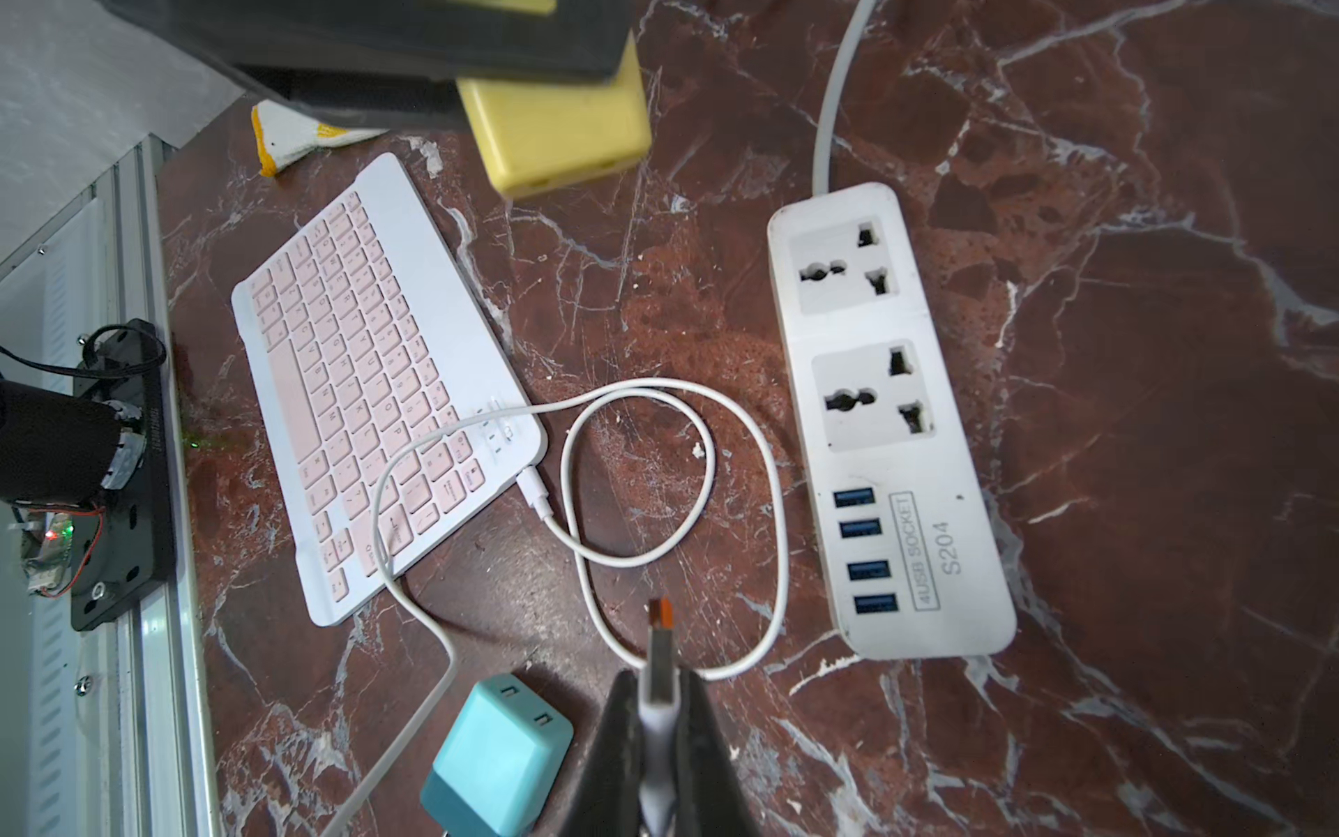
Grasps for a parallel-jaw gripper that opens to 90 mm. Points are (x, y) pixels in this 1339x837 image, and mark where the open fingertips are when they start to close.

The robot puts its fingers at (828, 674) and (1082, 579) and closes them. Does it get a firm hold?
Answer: No

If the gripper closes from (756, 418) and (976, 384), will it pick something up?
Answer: Yes

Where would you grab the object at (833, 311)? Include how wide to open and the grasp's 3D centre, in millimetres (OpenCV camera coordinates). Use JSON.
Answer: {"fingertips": [[771, 429], [964, 395]], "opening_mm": 71, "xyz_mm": [82, -3, 184]}

